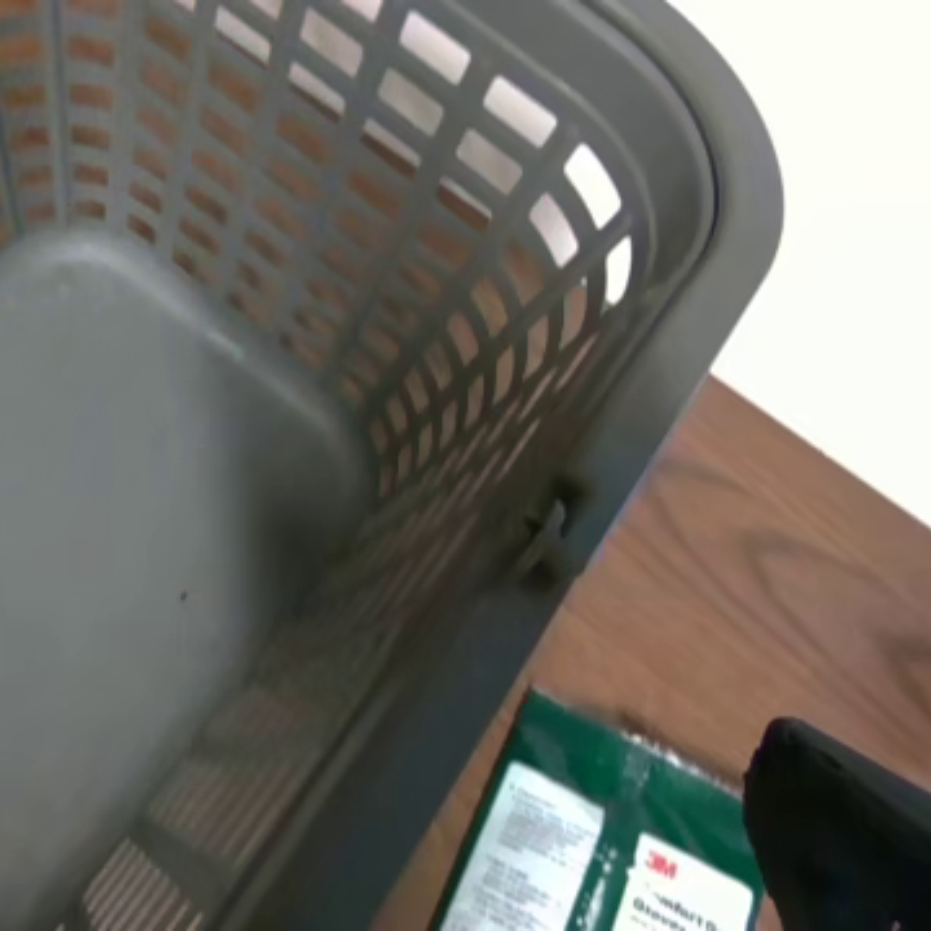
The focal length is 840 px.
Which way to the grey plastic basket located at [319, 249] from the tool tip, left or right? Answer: left
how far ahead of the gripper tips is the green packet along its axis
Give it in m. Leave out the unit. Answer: 0.209
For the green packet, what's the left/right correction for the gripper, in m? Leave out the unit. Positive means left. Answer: -0.117
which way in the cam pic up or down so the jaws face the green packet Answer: down
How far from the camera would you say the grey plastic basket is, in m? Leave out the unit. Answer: 0.376
